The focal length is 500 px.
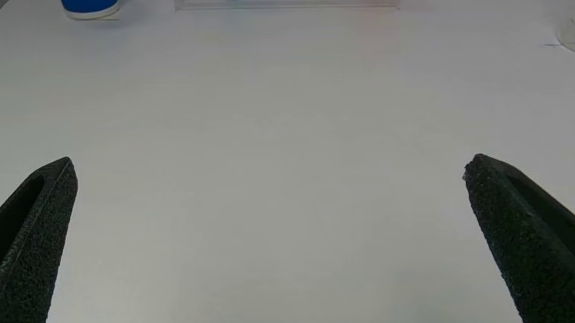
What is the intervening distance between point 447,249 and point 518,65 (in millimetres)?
232

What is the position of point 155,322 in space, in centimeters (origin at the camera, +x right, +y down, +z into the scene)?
(-6.4, 7.8, 23.1)

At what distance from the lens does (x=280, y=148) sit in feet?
1.118

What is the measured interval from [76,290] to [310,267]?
123 millimetres

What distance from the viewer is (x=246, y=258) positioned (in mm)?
265

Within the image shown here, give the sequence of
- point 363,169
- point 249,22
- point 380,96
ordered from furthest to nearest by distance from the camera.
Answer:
point 249,22 → point 380,96 → point 363,169

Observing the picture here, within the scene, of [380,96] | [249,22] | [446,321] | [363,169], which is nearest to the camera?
[446,321]

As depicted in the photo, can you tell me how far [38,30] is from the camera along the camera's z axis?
19.09 inches

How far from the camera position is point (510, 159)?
340 millimetres

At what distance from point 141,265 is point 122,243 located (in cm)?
2.0

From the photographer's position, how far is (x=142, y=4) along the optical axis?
1.779ft

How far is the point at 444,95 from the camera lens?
0.398m

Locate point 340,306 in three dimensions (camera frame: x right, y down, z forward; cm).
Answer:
(2.6, 7.1, 24.4)

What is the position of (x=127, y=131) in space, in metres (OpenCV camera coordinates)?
(-0.116, -0.022, 0.353)

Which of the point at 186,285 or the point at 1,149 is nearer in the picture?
the point at 186,285

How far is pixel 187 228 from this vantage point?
0.281 m

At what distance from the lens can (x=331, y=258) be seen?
26.8cm

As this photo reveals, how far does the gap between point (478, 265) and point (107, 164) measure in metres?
0.233

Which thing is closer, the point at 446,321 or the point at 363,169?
the point at 446,321

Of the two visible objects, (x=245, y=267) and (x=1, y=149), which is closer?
(x=245, y=267)

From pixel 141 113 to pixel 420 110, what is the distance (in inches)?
8.24

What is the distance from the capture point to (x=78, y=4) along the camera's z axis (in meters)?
0.495

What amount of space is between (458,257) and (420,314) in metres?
0.046
